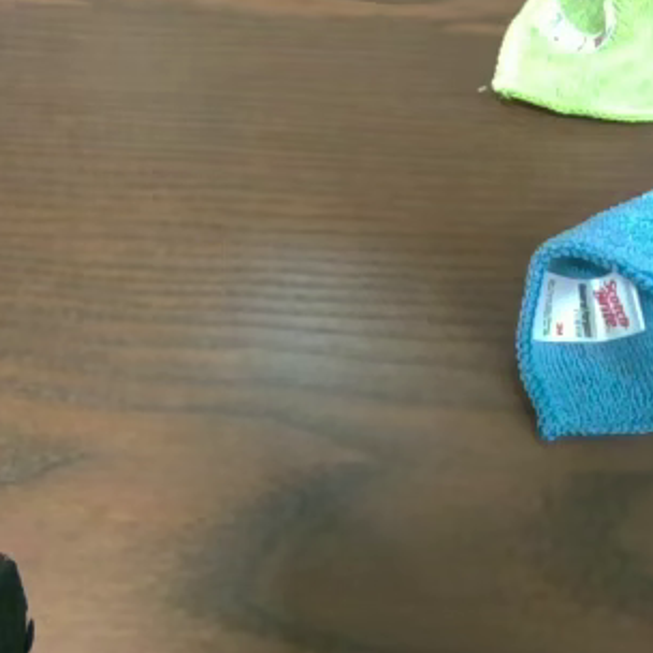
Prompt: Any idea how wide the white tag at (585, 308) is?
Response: 0.02 meters.

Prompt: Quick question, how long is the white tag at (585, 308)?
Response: 0.03 meters.

